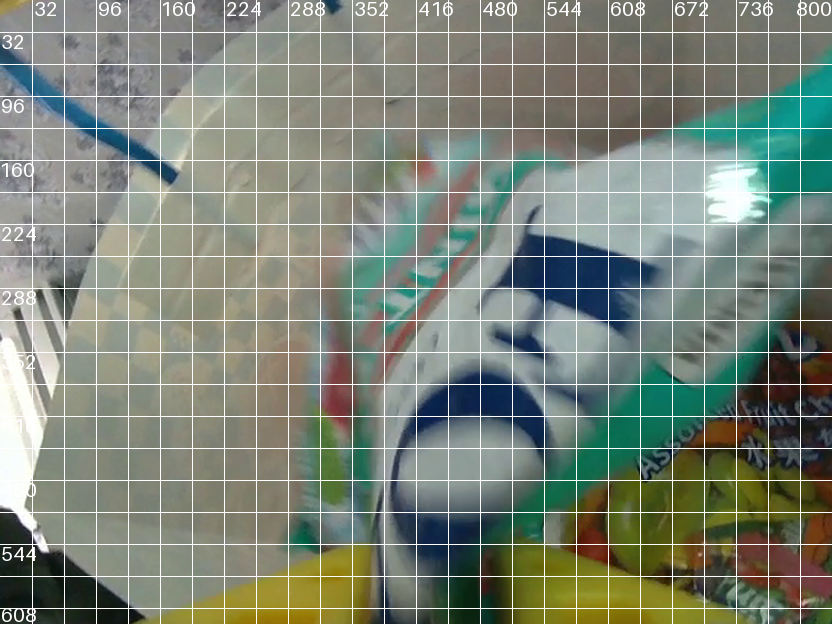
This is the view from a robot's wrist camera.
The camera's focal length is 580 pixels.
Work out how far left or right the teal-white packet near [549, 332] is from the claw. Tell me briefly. Close to 1.3 centimetres right.
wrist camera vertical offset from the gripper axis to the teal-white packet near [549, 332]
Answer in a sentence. The teal-white packet near [549, 332] is 4.4 centimetres up.
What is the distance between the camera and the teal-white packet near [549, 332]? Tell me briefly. 7.0 centimetres or so.
